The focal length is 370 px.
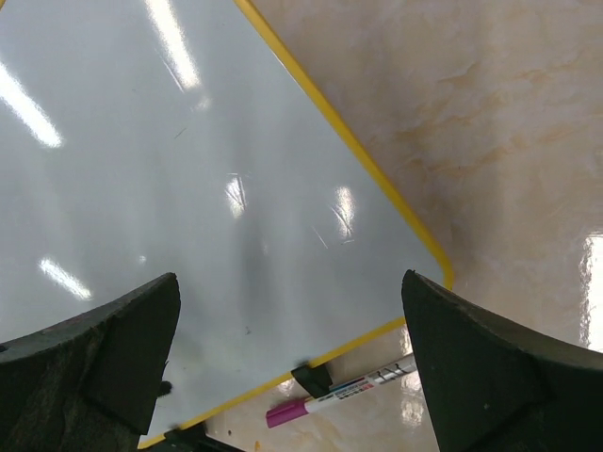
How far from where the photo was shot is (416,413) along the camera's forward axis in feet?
0.836

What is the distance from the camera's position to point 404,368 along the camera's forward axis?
25.8 centimetres

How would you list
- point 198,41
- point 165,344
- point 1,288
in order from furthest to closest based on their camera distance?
point 1,288, point 198,41, point 165,344

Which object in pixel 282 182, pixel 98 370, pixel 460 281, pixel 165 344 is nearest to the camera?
pixel 98 370

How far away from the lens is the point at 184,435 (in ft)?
1.059

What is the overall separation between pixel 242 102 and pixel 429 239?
0.406 ft

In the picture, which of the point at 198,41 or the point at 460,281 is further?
the point at 460,281

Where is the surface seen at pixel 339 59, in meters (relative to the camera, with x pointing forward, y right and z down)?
(0.286, 0.030, -0.132)

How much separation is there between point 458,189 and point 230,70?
161mm

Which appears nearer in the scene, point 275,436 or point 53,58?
point 53,58

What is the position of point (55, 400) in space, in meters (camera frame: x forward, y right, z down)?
(0.076, -0.051, 0.036)

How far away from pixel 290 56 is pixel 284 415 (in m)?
0.262

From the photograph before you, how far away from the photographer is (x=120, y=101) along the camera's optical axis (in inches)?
7.63

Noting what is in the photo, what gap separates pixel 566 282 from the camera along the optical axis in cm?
21.5

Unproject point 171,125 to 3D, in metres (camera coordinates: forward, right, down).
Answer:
(0.196, -0.069, -0.055)

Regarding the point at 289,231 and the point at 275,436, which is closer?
the point at 289,231

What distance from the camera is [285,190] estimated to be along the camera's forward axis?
0.203m

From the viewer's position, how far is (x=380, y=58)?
0.271 metres

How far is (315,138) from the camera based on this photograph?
188 mm

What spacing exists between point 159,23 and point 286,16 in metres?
0.168

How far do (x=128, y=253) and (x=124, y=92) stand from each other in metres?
0.102

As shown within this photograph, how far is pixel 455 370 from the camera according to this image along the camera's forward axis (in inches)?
3.92

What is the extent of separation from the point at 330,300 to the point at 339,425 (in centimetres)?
11.6
